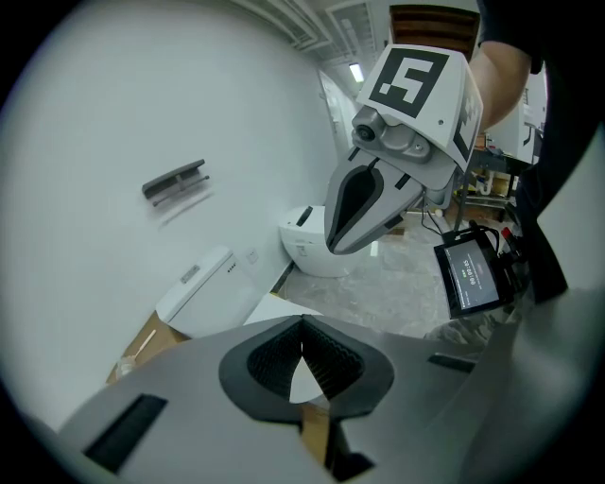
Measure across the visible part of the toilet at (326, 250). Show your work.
Physical span ≈ 68.9 cm
Edge pixels: (285, 215), (351, 271)
Span in the image = √((351 − 285)² + (271 − 215)²) = 87 px
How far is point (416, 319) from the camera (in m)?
0.71
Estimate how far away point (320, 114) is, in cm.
173.9
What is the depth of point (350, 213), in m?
0.15
